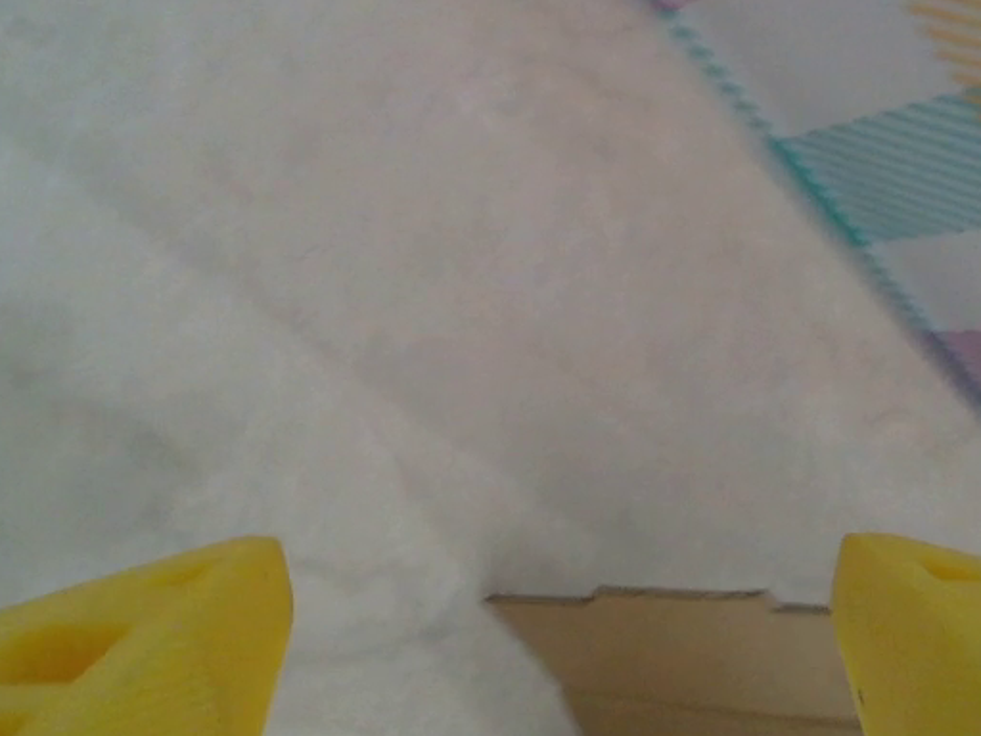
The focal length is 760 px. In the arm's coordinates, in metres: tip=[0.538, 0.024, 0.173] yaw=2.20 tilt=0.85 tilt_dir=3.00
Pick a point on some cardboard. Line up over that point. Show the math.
Cardboard: pixel (665, 669)
Going straight down, the gripper lands at: (230, 467)
Offset right in the image ≈ 0.114 m
Offset up in the image ≈ -0.066 m
Image right, in the arm's axes = (cos(yaw), sin(yaw)) = (cos(2.20), sin(2.20)) = (-0.589, 0.808)
Image up, in the arm's axes = (-sin(yaw), cos(yaw)) = (-0.808, -0.589)
Move = offset right * image right + offset up * image up = 0.114 * (-0.589, 0.808) + (-0.066) * (-0.808, -0.589) = (-0.014, 0.131) m
Goal = tip + move = (0.538, 0.024) + (-0.014, 0.131) = (0.524, 0.155) m
Length of the move = sqrt((-0.014)^2 + 0.131^2) = 0.132 m
Lined up to begin with (within 0.02 m)? 0.132 >= 0.02, so no
